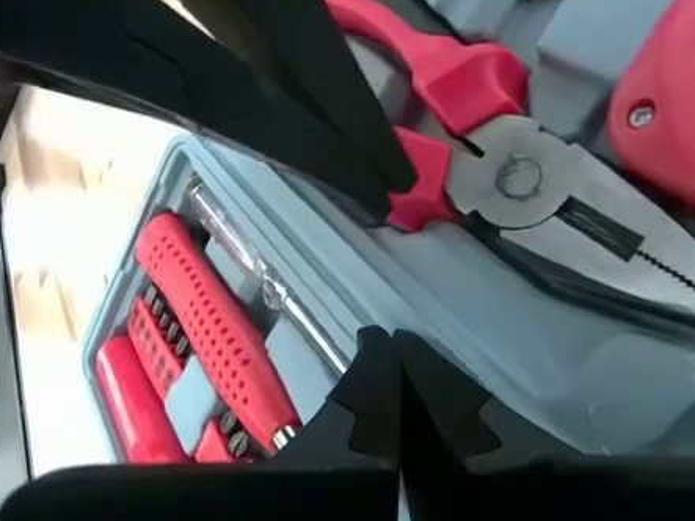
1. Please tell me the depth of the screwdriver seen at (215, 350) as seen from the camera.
0.15 m
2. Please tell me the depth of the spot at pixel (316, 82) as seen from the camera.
0.08 m
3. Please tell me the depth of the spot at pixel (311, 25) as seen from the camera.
0.08 m
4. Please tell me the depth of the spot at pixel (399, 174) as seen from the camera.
0.10 m
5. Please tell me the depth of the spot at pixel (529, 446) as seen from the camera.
0.06 m
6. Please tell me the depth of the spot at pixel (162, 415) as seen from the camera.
0.18 m
